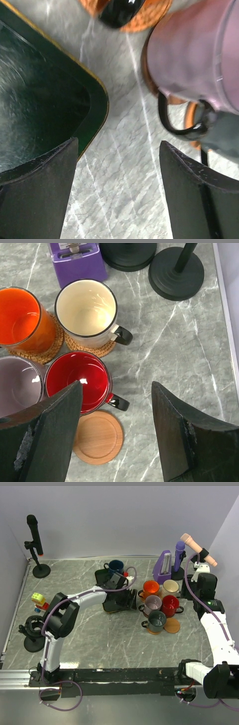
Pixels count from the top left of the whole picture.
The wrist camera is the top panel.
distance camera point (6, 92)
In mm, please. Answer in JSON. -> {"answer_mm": 152}
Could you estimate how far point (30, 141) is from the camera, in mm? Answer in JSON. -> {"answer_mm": 167}
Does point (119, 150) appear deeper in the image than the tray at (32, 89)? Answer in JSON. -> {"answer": true}
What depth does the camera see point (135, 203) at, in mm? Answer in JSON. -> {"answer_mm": 232}
